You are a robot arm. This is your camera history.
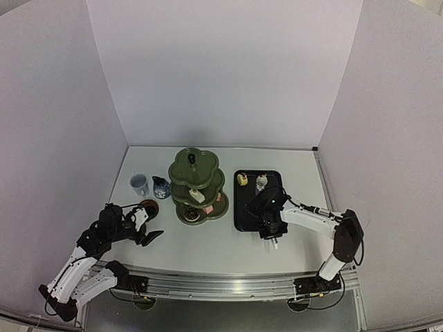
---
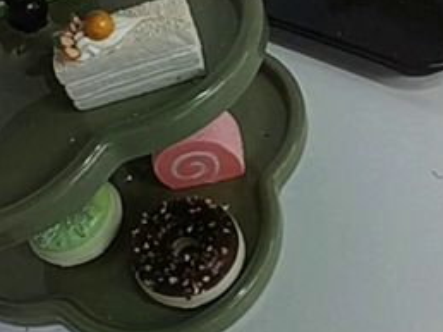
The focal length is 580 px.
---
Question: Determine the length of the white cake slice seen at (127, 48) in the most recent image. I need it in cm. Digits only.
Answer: 6.6

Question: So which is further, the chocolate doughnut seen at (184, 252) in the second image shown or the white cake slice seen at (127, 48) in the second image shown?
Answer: chocolate doughnut

